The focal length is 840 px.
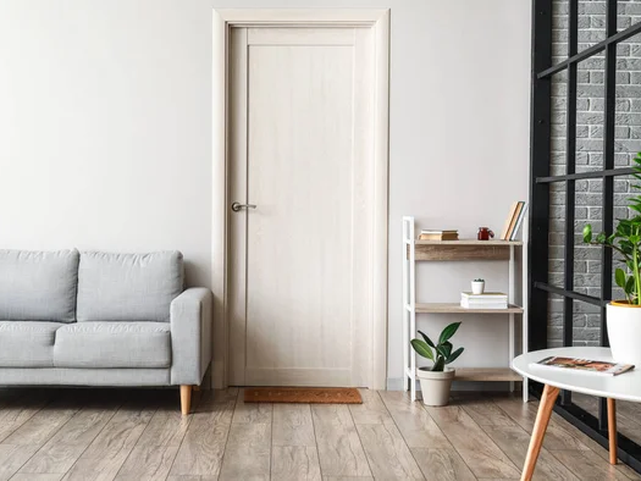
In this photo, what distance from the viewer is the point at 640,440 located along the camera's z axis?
11.9 ft

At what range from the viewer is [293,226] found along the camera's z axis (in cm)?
471

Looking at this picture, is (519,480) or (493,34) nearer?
(519,480)

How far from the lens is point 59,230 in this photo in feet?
15.2

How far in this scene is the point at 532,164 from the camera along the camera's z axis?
14.9 feet

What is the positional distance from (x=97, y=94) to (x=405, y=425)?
242 cm

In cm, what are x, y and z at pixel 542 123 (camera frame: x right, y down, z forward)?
(120, -63, 455)

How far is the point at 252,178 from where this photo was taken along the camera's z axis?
470 centimetres

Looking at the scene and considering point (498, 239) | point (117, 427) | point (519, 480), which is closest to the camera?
point (519, 480)

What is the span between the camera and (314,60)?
15.3 feet

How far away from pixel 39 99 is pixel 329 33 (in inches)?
63.8

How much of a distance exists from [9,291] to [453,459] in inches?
97.3

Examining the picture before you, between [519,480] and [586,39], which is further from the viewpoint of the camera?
[586,39]

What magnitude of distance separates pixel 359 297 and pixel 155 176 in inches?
51.5

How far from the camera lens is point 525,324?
4.37 meters

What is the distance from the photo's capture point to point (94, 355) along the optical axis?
13.1ft

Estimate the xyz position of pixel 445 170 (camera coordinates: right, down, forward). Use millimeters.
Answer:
(684, -386, 4620)

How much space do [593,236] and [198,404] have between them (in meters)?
2.28

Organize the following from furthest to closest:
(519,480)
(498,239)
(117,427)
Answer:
1. (498,239)
2. (117,427)
3. (519,480)

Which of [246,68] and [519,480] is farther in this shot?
[246,68]

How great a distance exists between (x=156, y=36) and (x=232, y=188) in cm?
92

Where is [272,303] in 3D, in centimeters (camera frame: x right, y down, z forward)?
(-27, 35, 472)

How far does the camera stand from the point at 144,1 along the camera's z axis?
460 cm
